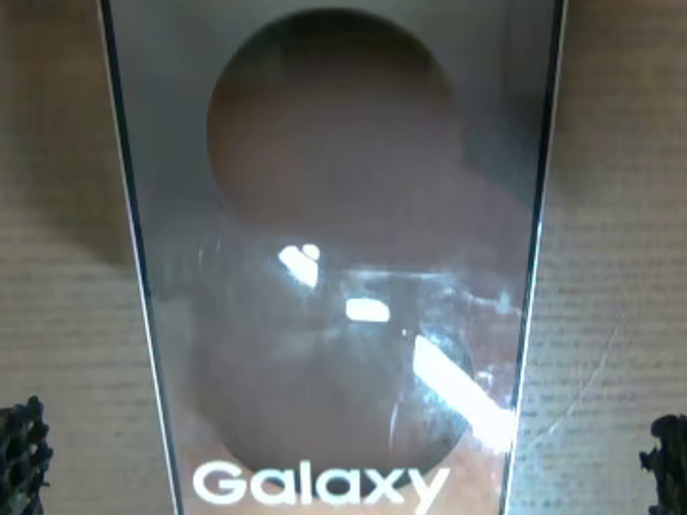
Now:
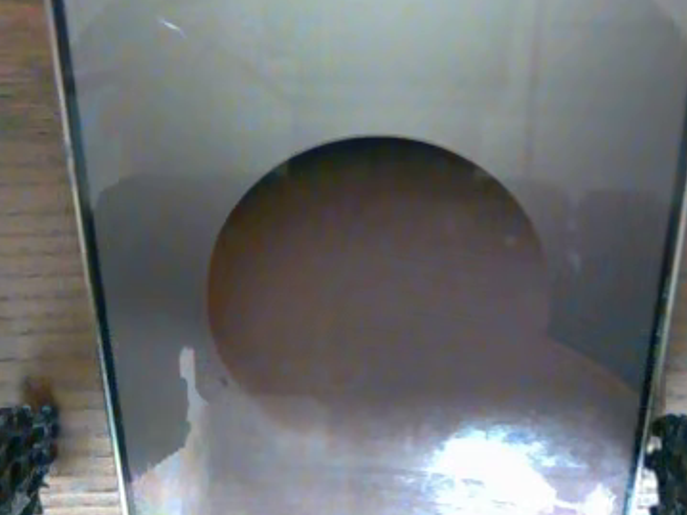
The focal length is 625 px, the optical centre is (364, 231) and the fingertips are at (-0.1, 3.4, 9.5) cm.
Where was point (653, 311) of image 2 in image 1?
[539, 144]
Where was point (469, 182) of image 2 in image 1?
[400, 48]
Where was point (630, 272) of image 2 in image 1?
[520, 112]
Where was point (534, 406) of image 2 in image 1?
[455, 228]
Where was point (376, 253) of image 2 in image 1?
[332, 103]
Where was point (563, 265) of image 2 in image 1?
[470, 110]
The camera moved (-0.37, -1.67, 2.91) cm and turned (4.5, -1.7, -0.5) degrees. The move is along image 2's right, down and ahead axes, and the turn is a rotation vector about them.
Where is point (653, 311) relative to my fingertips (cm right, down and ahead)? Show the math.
Same point in image 1: (539, 144)
Lens distortion: small
Corrected for the turn = (539, 144) rotated by (-4.5, 1.7, 0.5) degrees = (558, 195)
Parallax in y = 195 − 311 = -116 px
Pixels from centre = 195 − 231 = -36 px
Depth = (focal length × move down − pixels from centre × move ahead) ÷ parallax = (625 × (-1.67) − (-36) × 2.91) ÷ (-116) = (-1043.75 − (-104.76)) ÷ (-116) = -938.99 ÷ (-116) = 8.1 cm
Right of the camera = (x − centre x) × depth ÷ focal length = (653 − 364) × 8.1 ÷ 625 = 3.7 cm
Down from the camera = (y − centre y) × depth ÷ focal length = (311 − 231) × 8.1 ÷ 625 = 1.0 cm
Offset = (right, down, depth) − fingertips = (3.7, 1.0, 8.1) − (-0.1, 3.4, 9.5) = (3.8, -2.4, -1.4) cm
Between the fingers? no
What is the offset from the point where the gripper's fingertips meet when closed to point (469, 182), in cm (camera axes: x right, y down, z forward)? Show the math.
Same point in image 1: (400, 48)
Lens distortion: small
Corrected for the turn = (400, 48) rotated by (-4.5, 1.7, 0.5) degrees = (419, 100)
Parallax in y = 100 − 182 = -82 px
Pixels from centre = 100 − 231 = -131 px
Depth = (focal length × move down − pixels from centre × move ahead) ÷ parallax = (625 × (-1.67) − (-131) × 2.91) ÷ (-82) = (-1043.75 − (-381.21)) ÷ (-82) = -662.54 ÷ (-82) = 8.1 cm
Right of the camera = (x − centre x) × depth ÷ focal length = (469 − 364) × 8.1 ÷ 625 = 1.4 cm
Down from the camera = (y − centre y) × depth ÷ focal length = (182 − 231) × 8.1 ÷ 625 = -0.6 cm
Offset = (right, down, depth) − fingertips = (1.4, -0.6, 8.1) − (-0.1, 3.4, 9.5) = (1.5, -4.0, -1.4) cm
Between the fingers? no
